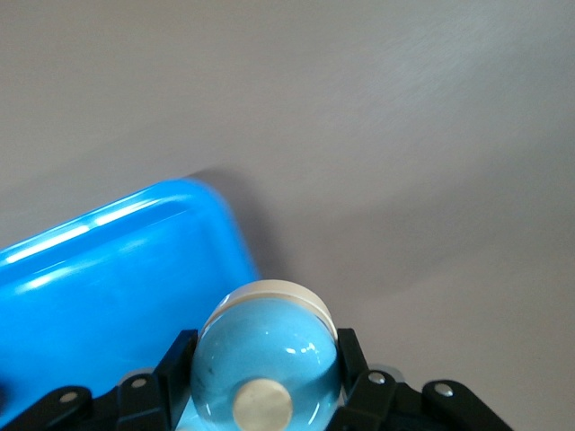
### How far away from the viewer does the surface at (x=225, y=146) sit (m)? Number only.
0.251

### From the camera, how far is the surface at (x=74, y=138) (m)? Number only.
0.255

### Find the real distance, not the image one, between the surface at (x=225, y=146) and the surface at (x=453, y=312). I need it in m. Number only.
0.211

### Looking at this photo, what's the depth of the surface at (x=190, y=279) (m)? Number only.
0.264

